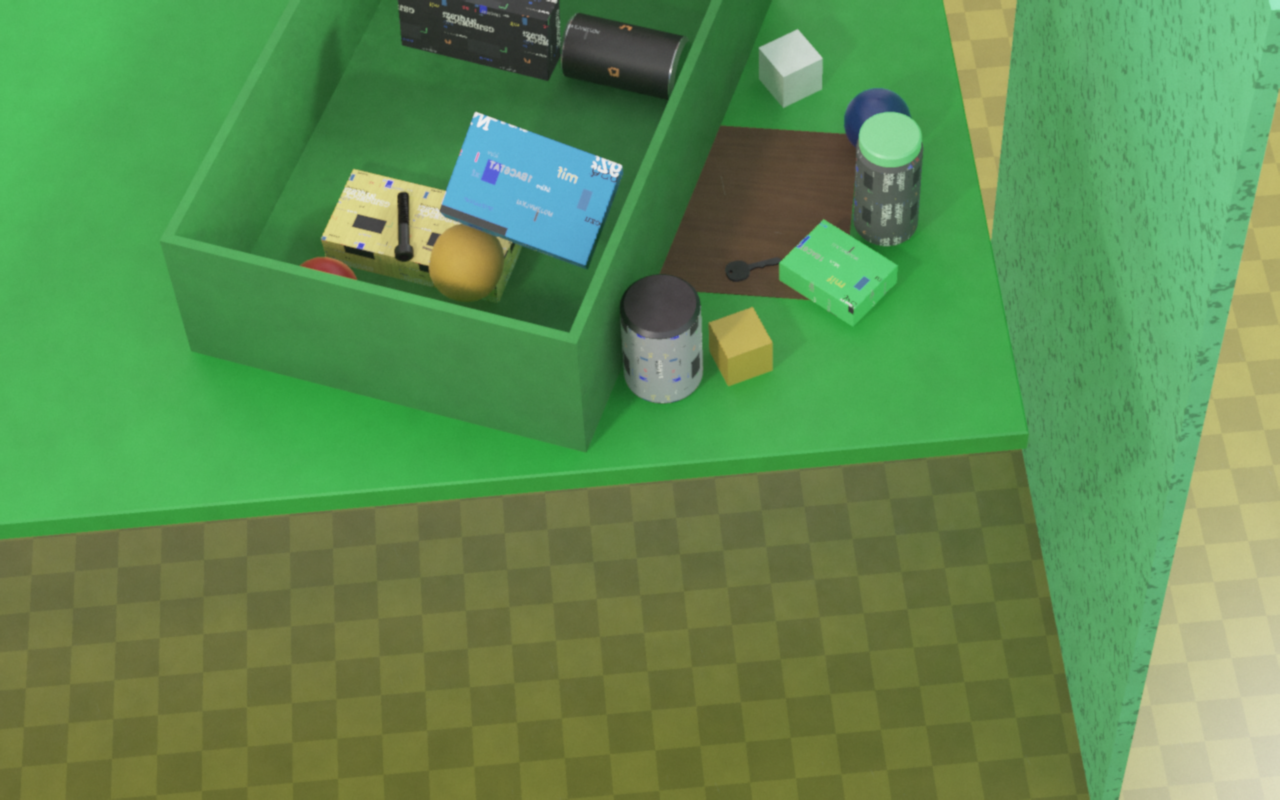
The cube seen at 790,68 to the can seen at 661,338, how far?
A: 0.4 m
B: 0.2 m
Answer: A
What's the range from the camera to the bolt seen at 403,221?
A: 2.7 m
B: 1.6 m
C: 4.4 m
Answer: A
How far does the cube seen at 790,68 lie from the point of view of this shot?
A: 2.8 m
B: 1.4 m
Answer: A
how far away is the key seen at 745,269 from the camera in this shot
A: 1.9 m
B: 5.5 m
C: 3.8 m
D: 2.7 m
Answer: D
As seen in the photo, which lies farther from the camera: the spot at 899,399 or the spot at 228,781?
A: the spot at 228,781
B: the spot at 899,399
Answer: A
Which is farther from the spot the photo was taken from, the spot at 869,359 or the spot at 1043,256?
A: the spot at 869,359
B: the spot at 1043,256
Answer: B
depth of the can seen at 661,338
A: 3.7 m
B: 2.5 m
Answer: B
